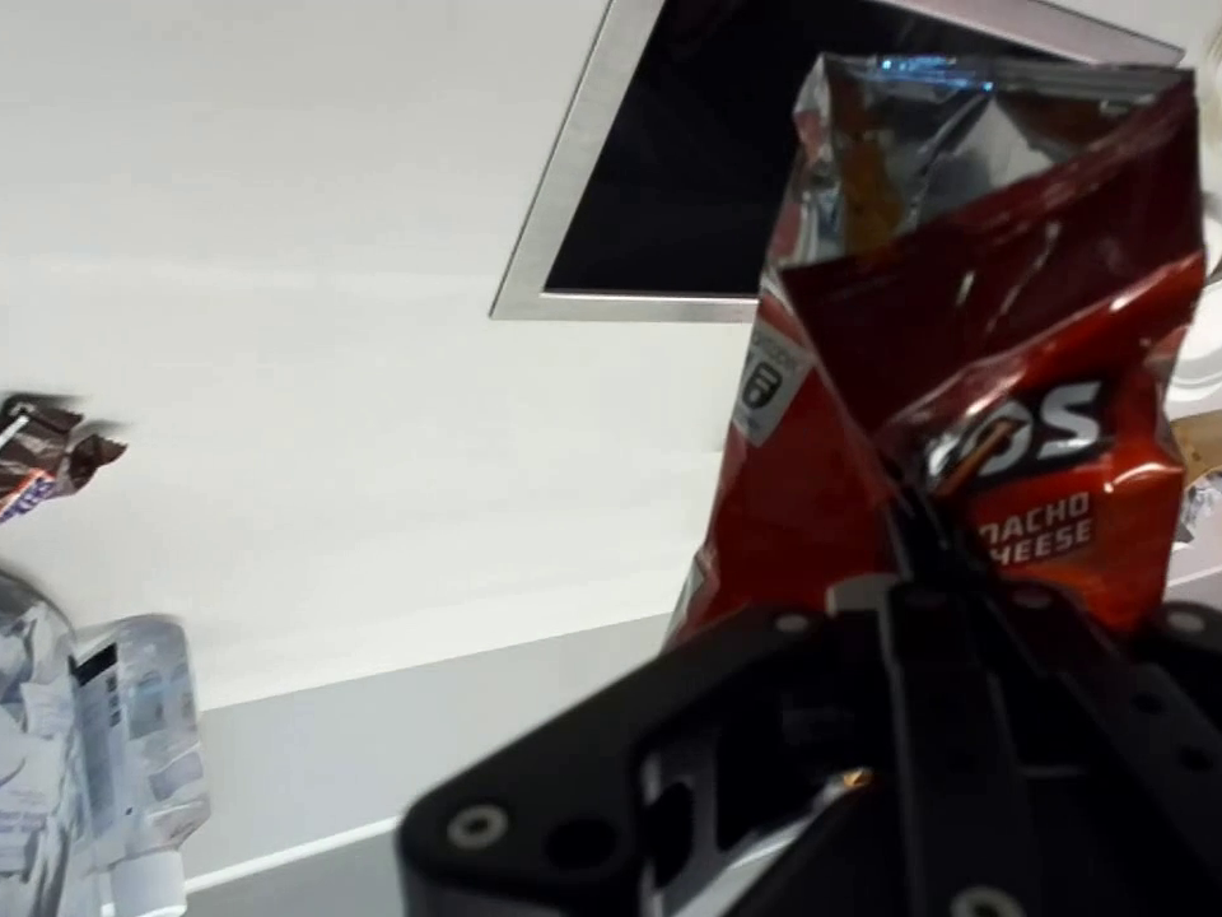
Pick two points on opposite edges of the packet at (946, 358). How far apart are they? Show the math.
Actual size ≈ 6.8 cm
Edge pixels: (750, 339), (1168, 381)
Size in pixels = √((1168 - 750)² + (381 - 339)²) = 420 px
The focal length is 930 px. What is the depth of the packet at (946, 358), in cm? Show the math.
Distance = focal length · actual size / size in pixels = 930 · 6.8 / 420 = 15.1 cm
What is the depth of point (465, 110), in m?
0.305
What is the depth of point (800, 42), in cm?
34.2
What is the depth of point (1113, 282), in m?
0.143
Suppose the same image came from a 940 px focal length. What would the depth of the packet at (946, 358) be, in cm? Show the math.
Distance = focal length · actual size / size in pixels = 940 · 6.8 / 420 = 15.2 cm
